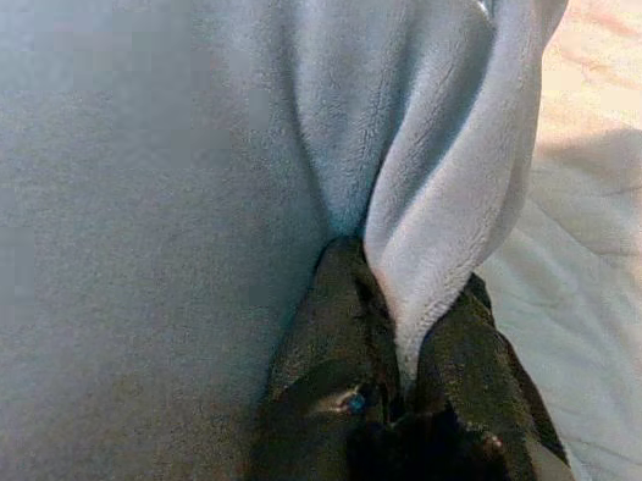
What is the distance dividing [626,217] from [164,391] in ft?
0.978

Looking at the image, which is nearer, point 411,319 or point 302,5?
point 411,319

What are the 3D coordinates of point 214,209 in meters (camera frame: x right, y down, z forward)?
(-0.018, -0.005, 0.082)

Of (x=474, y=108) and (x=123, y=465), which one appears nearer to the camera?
(x=123, y=465)

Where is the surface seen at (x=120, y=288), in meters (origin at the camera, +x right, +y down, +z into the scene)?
(-0.028, 0.007, 0.070)

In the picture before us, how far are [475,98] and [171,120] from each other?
55mm

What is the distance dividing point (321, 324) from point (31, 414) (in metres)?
0.037

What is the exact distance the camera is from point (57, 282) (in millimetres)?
67

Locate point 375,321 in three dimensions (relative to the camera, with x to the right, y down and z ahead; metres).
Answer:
(0.008, 0.011, 0.070)

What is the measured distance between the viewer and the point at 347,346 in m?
0.065

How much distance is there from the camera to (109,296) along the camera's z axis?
0.069 metres

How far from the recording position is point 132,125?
3.16 inches

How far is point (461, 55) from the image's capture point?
0.303 feet

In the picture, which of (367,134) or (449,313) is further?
(367,134)

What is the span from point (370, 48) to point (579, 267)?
24.0cm

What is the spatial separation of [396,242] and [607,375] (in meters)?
0.203

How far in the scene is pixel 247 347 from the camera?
0.255 feet

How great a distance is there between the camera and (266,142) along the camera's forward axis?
0.090m

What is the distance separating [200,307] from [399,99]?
0.052 m

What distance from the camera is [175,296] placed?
0.074 metres

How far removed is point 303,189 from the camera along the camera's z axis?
0.303 feet
